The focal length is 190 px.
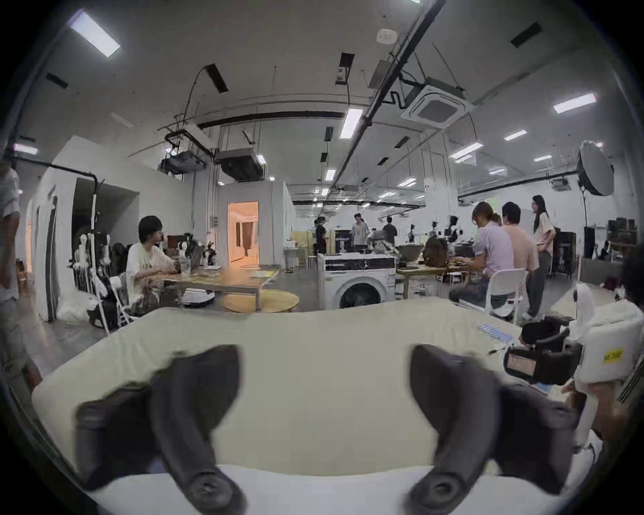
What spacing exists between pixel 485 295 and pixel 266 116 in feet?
15.15

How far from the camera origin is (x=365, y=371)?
526 millimetres

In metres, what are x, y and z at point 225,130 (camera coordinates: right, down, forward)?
(-3.293, -4.335, 4.984)

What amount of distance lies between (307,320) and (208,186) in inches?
238.73

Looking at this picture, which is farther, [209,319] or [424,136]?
[424,136]

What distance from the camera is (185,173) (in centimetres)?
474.3

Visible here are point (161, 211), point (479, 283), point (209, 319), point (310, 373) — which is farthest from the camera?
point (161, 211)

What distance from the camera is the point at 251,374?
1.647ft

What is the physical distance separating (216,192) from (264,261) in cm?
293.5

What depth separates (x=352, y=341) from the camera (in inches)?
28.92

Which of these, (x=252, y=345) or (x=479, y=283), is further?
(x=479, y=283)

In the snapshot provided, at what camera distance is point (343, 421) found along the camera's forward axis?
33.2 centimetres

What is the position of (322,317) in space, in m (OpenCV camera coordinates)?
(0.002, 0.328, 1.022)

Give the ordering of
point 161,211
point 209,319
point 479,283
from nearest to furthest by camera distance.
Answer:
point 209,319, point 479,283, point 161,211

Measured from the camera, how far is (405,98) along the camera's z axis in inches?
95.99

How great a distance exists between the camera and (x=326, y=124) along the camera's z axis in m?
5.69

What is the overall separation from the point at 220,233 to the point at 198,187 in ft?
5.66

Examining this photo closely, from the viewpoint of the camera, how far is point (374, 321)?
0.93 metres

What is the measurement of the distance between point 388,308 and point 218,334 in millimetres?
946

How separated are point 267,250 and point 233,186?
254.0 centimetres

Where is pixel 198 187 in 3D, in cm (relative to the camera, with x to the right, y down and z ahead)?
(-401.1, -229.8, 505.0)

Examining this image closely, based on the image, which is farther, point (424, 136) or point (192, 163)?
point (424, 136)

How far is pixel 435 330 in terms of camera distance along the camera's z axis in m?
0.74
